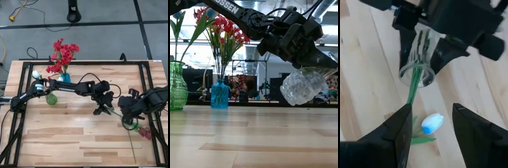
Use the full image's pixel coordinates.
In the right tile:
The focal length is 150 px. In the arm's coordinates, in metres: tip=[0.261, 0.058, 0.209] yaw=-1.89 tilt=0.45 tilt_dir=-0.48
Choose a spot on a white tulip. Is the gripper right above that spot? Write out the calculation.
White tulip: pixel (432, 122)
Going straight down, the gripper lands at: (416, 101)
Error right in the image ≈ 0.029 m
Error up in the image ≈ -0.040 m
Image right, in the arm's axes = (cos(yaw), sin(yaw)) = (cos(-1.89), sin(-1.89)) = (-0.314, -0.949)
Image up, in the arm's axes = (-sin(yaw), cos(yaw)) = (0.949, -0.314)
Move = error right × image right + error up × image up = 0.029 × (-0.314, -0.949) + (-0.040) × (0.949, -0.314) = (-0.047, -0.015) m
Goal = tip + move = (0.261, 0.058) + (-0.047, -0.015) = (0.214, 0.043) m
Length of the move = √((-0.047)² + (-0.015)²) = 0.049 m
Lined up (within 0.02 m)? 0.049 ≥ 0.02, so no
